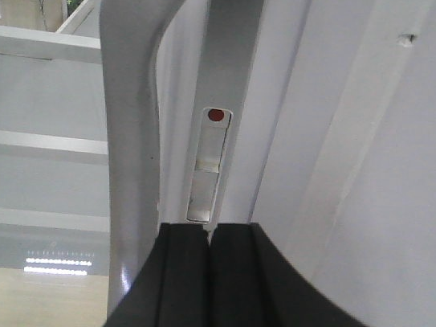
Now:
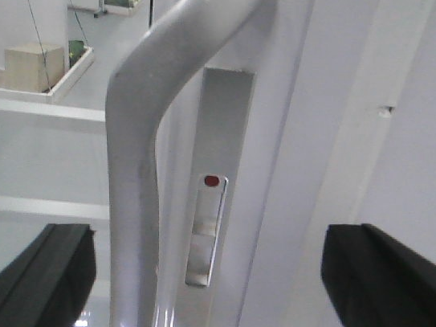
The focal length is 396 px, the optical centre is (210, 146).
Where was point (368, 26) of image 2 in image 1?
out of view
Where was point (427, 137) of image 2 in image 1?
out of view
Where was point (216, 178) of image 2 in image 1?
[221, 112]
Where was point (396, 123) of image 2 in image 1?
[416, 54]
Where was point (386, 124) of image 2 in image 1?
[405, 55]
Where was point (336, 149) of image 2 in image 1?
[349, 82]
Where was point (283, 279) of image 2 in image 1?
[288, 218]
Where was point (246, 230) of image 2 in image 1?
[251, 168]
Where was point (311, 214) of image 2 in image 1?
[319, 151]
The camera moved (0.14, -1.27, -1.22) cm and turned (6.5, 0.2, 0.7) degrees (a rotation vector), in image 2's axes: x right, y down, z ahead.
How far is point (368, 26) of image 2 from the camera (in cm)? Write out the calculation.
Match in image 1: out of view, so can't triangulate
Estimated depth ≈ 20.3 cm
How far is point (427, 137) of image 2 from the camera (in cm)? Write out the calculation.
Match in image 1: out of view, so can't triangulate
Estimated depth ≈ 22.7 cm
